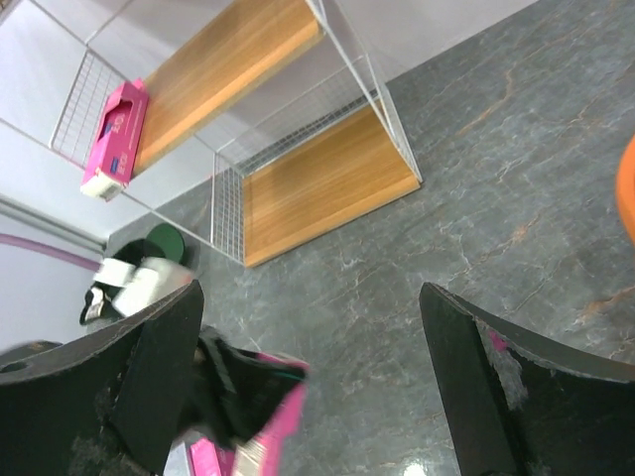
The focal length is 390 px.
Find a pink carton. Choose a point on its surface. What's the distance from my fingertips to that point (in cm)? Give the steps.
Where the fingertips would meet: pixel (310, 293), depth ≈ 14.9 cm
Pink carton: pixel (111, 159), depth ≈ 40.2 cm
Ahead = object depth - fingertip depth = 40.2 - 14.9 = 25.3 cm
Right of the fingertips ≈ -21.1 cm
Down from the fingertips ≈ -10.4 cm
Distance = sqrt(ahead^2 + right^2 + down^2) = sqrt(25.3^2 + (-21.1)^2 + (-10.4)^2) = 34.5 cm
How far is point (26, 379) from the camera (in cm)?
6.3
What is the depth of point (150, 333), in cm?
10.3
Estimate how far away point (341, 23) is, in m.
0.55
